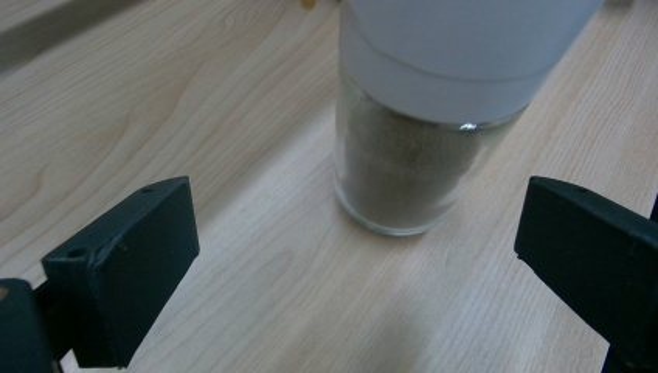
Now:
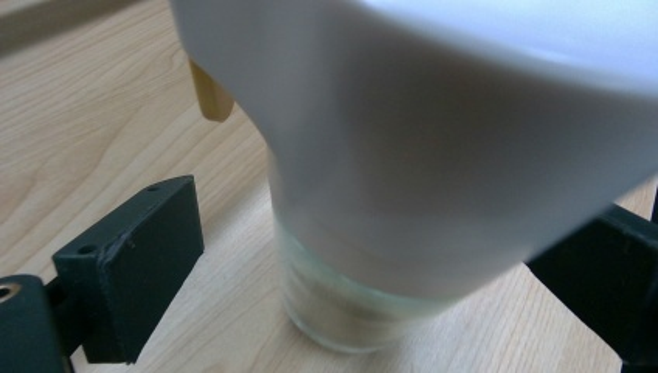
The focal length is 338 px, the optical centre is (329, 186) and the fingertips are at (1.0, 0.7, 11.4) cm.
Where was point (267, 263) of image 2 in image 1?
[321, 176]
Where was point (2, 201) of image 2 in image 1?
[108, 137]
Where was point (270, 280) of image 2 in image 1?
[327, 189]
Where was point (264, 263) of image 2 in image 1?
[318, 176]
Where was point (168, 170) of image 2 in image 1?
[232, 110]
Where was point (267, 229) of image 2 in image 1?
[326, 146]
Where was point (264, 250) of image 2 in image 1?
[322, 165]
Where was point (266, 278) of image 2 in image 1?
[323, 188]
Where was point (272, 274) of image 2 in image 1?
[328, 184]
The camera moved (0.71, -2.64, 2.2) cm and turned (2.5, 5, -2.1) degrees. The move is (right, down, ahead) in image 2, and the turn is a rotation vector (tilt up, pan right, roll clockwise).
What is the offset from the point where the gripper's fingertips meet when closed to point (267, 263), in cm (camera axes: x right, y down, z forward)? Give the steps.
Same point in image 1: (321, 176)
Lens distortion: small
Corrected for the turn = (321, 176) rotated by (-2.5, -5, 2.1) degrees = (291, 190)
Disparity in y = 190 - 263 = -73 px
Pixels from centre = 190 - 186 = 4 px
Depth = (focal length × move down - pixels from centre × move ahead) / disparity = (338 × (-2.64) - 4 × 2.2) / (-73) = (-892.32 - 8.8) / (-73) = -901.12 / (-73) = 12.3 cm
Right of the camera = (x - centre x) × depth / focal length = (267 - 329) × 12.3 / 338 = -2.3 cm
Down from the camera = (y - centre y) × depth / focal length = (263 - 186) × 12.3 / 338 = 2.8 cm
Offset = (right, down, depth) - fingertips = (-2.3, 2.8, 12.3) - (1.0, 0.7, 11.4) = (-3.3, 2.1, 0.9) cm
Would closing now pinch that exact spot? no
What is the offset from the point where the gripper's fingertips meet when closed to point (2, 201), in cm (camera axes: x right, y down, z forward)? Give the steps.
Same point in image 1: (108, 137)
Lens distortion: small
Corrected for the turn = (108, 137) rotated by (-2.5, -5, 2.1) degrees = (67, 140)
Disparity in x = 67 - 2 = 65 px
Pixels from centre = 67 - 329 = -262 px
Depth = (focal length × move right - pixels from centre × move ahead) / disparity = (338 × 0.71 - (-262) × 2.2) / 65 = (239.98 - (-576.4)) / 65 = 816.38 / 65 = 12.6 cm
Right of the camera = (x - centre x) × depth / focal length = (2 - 329) × 12.6 / 338 = -12.2 cm
Down from the camera = (y - centre y) × depth / focal length = (201 - 186) × 12.6 / 338 = 0.6 cm
Offset = (right, down, depth) - fingertips = (-12.2, 0.6, 12.6) - (1.0, 0.7, 11.4) = (-13.2, -0.1, 1.2) cm
Would closing now pinch that exact spot? no
